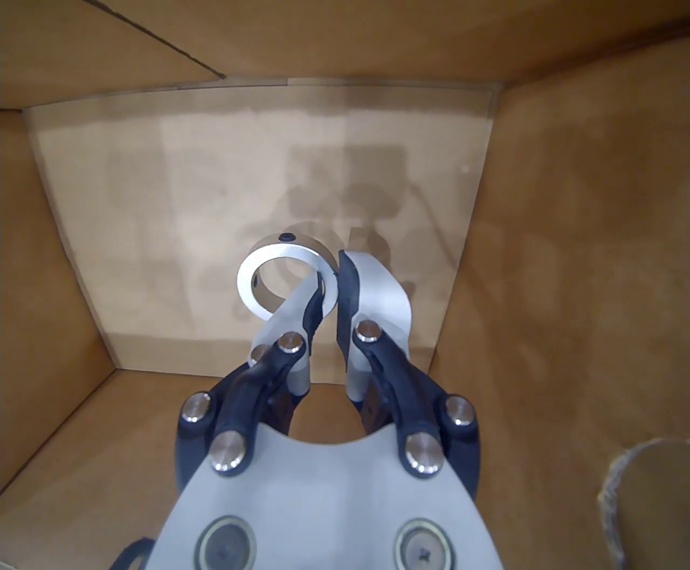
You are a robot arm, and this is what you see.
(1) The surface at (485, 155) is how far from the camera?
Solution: roughly 0.146 m
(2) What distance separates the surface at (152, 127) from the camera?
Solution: roughly 0.147 m
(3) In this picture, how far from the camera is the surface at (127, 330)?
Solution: roughly 0.214 m
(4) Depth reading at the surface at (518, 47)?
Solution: roughly 0.077 m
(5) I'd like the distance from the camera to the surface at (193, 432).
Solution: roughly 0.064 m
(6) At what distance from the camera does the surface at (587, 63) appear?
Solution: roughly 0.075 m
